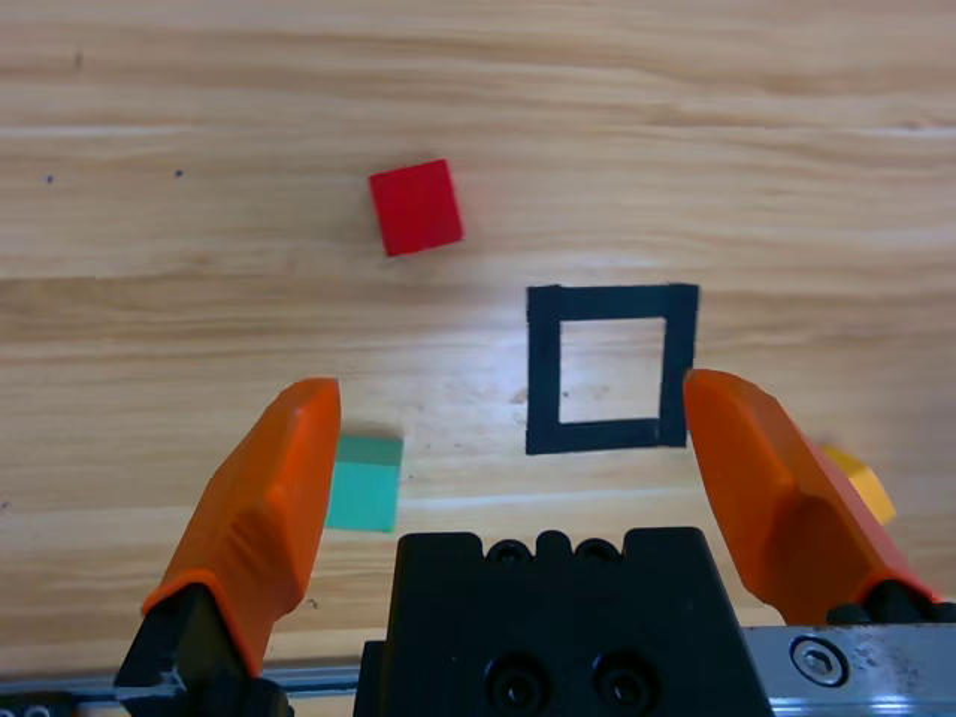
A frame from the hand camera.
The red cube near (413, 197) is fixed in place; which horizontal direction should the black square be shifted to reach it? left
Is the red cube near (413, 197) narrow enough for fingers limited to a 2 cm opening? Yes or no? no
